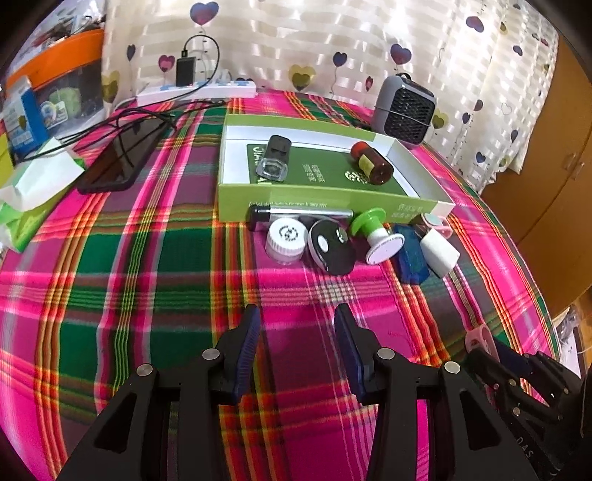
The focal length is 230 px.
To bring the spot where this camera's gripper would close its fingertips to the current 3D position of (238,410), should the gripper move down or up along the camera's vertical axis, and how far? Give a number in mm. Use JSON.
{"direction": "down", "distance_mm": 46}

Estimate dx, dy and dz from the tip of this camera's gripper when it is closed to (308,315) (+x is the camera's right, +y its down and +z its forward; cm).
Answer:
(0.8, 0.4, 0.4)

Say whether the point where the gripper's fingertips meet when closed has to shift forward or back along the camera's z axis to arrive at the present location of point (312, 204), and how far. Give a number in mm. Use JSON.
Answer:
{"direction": "forward", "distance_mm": 35}

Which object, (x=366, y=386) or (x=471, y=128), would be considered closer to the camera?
(x=366, y=386)

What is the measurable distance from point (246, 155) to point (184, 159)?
6.9cm

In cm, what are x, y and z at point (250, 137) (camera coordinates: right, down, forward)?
(-5.4, -13.7, 24.7)

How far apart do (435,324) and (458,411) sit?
0.397 ft

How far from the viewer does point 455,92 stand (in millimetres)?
460

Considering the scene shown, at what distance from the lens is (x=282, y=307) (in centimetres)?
13.4

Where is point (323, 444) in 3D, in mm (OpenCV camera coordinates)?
(15, 101, 87)

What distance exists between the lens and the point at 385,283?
6.36 inches

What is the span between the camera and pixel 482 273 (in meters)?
0.199

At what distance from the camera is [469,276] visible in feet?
0.622

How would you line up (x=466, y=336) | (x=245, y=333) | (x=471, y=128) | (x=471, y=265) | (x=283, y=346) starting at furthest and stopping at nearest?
(x=471, y=128) → (x=471, y=265) → (x=466, y=336) → (x=283, y=346) → (x=245, y=333)

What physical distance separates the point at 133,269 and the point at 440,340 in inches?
8.88

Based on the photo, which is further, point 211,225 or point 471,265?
point 471,265

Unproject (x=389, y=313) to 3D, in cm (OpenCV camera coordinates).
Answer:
(6.5, 4.3, 14.6)

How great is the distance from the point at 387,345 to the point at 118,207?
0.778 ft

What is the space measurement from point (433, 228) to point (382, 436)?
19.8 centimetres

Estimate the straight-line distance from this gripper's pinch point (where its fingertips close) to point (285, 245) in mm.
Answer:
40

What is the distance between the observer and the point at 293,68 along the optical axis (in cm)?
42.5

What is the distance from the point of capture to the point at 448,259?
0.549 ft

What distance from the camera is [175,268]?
5.26 inches

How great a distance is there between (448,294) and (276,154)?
0.204 meters

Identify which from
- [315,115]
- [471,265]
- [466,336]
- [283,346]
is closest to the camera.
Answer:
[283,346]

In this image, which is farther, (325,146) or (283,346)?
(325,146)

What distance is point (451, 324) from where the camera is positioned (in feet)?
0.489
